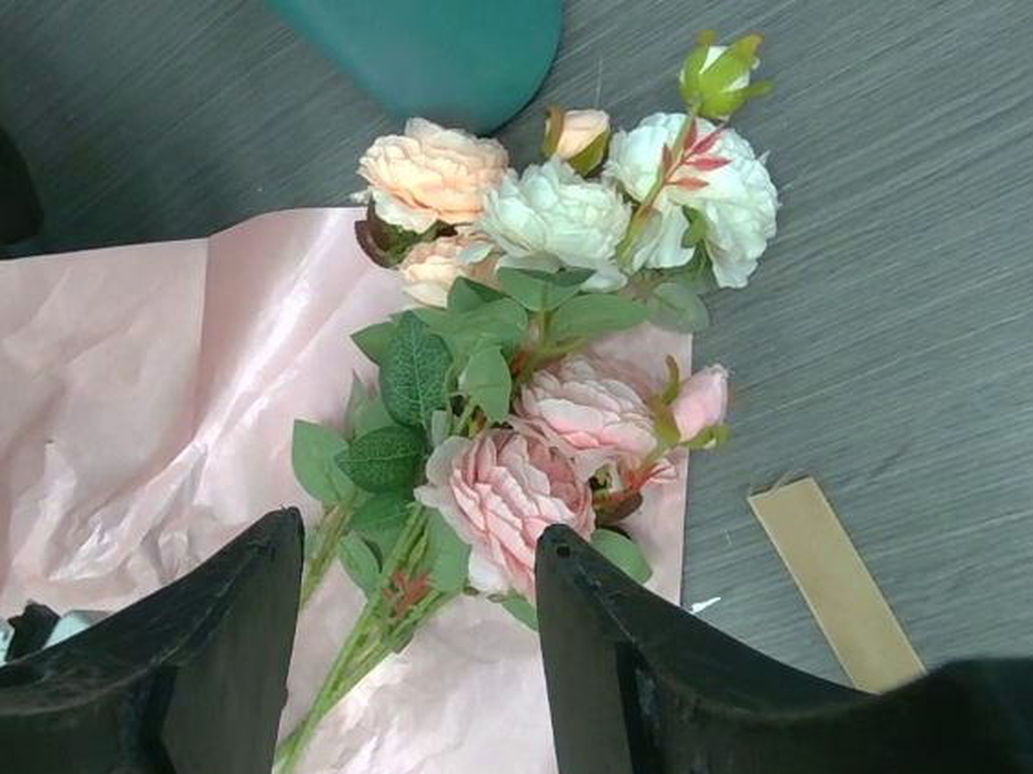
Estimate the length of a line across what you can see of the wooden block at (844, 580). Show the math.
True size ≈ 2.6 cm
Edge pixels: (808, 602), (867, 568)
Size in the image = sqrt((867 - 808)^2 + (602 - 568)^2) = 68 px
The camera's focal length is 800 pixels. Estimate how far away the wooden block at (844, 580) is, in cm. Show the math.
Depth = focal length * true size / size in the image = 800 * 2.6 / 68 = 30.6 cm
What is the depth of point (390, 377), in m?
0.37
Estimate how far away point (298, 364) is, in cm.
43.0
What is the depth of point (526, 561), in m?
0.31
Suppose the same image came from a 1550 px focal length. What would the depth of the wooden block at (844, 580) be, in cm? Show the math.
Depth = focal length * true size / size in the image = 1550 * 2.6 / 68 = 59.3 cm
